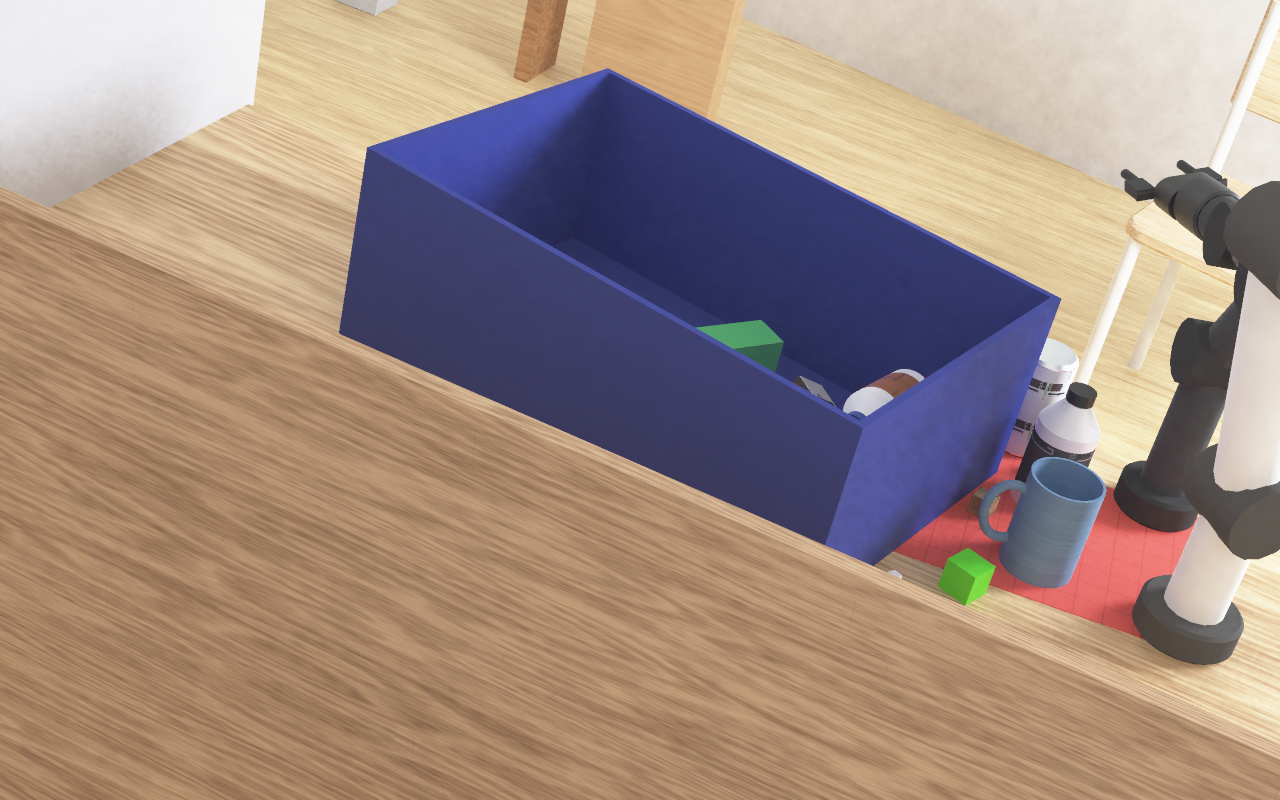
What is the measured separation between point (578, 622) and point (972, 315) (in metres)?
0.634

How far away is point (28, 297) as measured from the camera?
1.794 metres

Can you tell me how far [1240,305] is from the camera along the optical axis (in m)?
1.928

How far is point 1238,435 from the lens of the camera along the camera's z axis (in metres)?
1.812

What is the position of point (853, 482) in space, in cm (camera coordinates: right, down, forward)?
(19.2, 7.4, 178.8)

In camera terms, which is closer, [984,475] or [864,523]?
[864,523]

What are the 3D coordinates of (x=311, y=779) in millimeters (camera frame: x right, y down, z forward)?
(-315, 364, 1910)

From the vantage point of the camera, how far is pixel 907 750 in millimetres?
1606

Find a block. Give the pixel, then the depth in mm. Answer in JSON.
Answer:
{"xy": [966, 576], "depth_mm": 1922}

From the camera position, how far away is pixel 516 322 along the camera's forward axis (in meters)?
1.948

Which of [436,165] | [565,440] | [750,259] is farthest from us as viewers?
[750,259]

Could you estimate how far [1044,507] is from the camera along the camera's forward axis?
1943mm

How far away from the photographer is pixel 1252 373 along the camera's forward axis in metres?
1.769

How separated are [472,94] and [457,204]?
272.7cm

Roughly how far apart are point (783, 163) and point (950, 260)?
0.723 feet

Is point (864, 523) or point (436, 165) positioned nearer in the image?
point (864, 523)

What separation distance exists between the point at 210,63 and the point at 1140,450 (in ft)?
7.104

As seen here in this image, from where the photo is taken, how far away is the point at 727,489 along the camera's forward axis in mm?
1855
